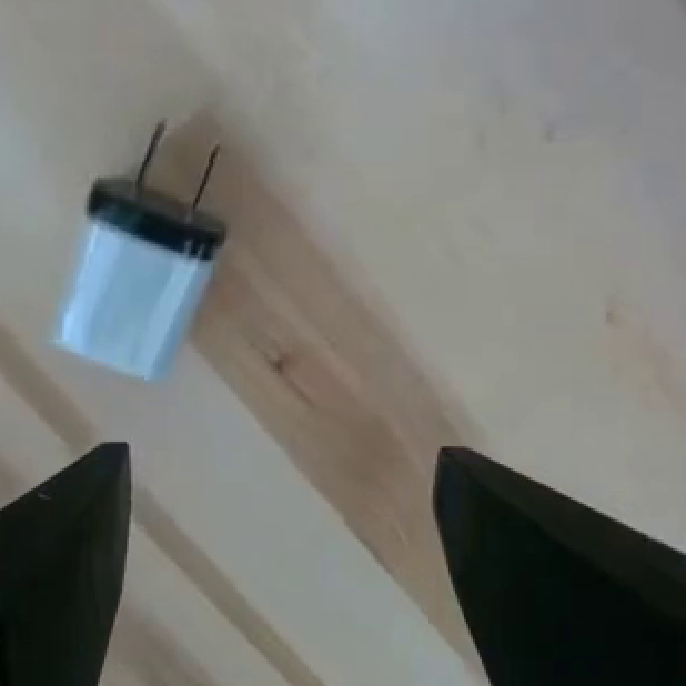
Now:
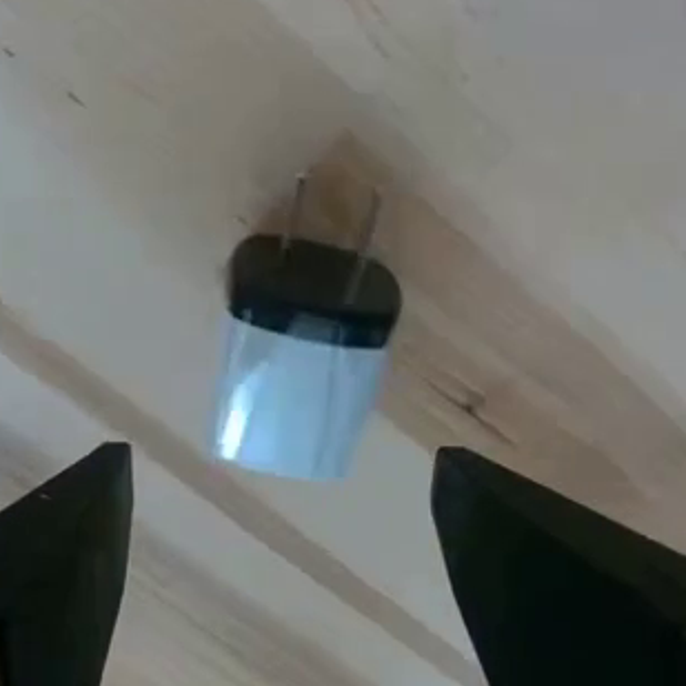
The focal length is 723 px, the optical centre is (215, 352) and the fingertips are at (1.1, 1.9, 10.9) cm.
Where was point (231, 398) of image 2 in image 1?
[78, 287]
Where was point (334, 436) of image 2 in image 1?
[156, 334]
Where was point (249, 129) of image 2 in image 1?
[124, 86]
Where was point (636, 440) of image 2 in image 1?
[411, 416]
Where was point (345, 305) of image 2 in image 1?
[184, 222]
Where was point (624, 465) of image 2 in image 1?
[403, 439]
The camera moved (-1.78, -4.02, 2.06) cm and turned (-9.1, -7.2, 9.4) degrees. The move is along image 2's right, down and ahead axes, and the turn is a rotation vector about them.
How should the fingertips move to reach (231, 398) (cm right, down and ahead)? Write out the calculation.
Same point in image 1: (78, 287)
Lens distortion: small
Without the rotation = (78, 287) rotated by (9.1, 7.2, -9.4) degrees = (150, 187)
Disparity in y = 187 − 398 = -211 px
Pixels from centre = 187 − 352 = -165 px
Depth = (focal length × move down − pixels from centre × move ahead) / disparity = (723 × (-4.02) − (-165) × 2.06) / (-211) = (-2906.46 − (-339.9)) / (-211) = -2566.56 / (-211) = 12.2 cm
Right of the camera = (x − centre x) × depth / focal length = (231 − 215) × 12.2 / 723 = 0.3 cm
Down from the camera = (y − centre y) × depth / focal length = (398 − 352) × 12.2 / 723 = 0.8 cm
Offset = (right, down, depth) − fingertips = (0.3, 0.8, 12.2) − (1.1, 1.9, 10.9) = (-0.8, -1.1, 1.3) cm
Between the fingers? no
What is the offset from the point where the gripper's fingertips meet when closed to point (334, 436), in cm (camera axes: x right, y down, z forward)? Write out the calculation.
Same point in image 1: (156, 334)
Lens distortion: small
Without the rotation = (156, 334) rotated by (9.1, 7.2, -9.4) degrees = (235, 221)
Disparity in y = 221 − 436 = -215 px
Pixels from centre = 221 − 352 = -131 px
Depth = (focal length × move down − pixels from centre × move ahead) / disparity = (723 × (-4.02) − (-131) × 2.06) / (-215) = (-2906.46 − (-269.86)) / (-215) = -2636.6 / (-215) = 12.3 cm
Right of the camera = (x − centre x) × depth / focal length = (334 − 215) × 12.3 / 723 = 2.0 cm
Down from the camera = (y − centre y) × depth / focal length = (436 − 352) × 12.3 / 723 = 1.4 cm
Offset = (right, down, depth) − fingertips = (2.0, 1.4, 12.3) − (1.1, 1.9, 10.9) = (0.9, -0.5, 1.4) cm
Between the fingers? maybe
